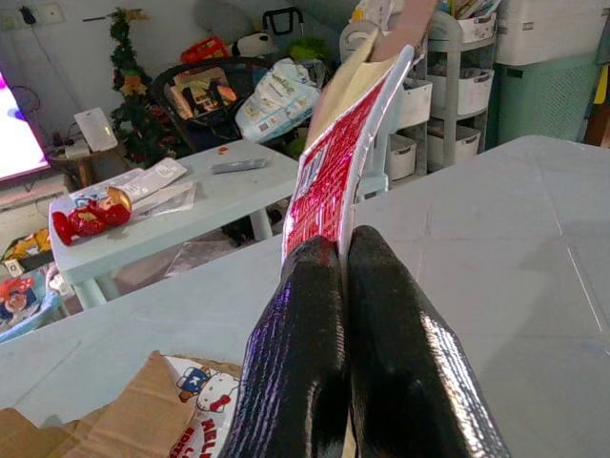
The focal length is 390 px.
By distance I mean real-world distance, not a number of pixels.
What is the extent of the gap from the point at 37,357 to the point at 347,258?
269 millimetres

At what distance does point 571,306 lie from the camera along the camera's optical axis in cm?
25.0

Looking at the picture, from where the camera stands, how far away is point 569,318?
0.794 feet

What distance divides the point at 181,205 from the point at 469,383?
3.452 feet

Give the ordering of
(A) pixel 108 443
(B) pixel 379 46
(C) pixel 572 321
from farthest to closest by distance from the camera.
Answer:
1. (C) pixel 572 321
2. (A) pixel 108 443
3. (B) pixel 379 46

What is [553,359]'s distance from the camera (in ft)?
0.714

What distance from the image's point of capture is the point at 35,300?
1.286 meters

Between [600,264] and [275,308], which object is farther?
[600,264]

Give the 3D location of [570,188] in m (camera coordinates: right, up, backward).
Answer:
(0.267, 0.033, -0.383)

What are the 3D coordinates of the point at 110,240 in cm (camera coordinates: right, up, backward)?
(-46.1, -4.6, -94.8)

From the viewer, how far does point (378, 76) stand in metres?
0.122

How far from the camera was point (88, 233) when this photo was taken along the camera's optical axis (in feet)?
3.155

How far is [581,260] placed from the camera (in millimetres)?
288

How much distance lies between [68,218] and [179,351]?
0.860 m

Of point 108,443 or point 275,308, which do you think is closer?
point 275,308

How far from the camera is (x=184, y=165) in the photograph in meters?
1.324

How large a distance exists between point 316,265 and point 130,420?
0.183 meters

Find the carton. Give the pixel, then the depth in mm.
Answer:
(338, 162), 118 mm
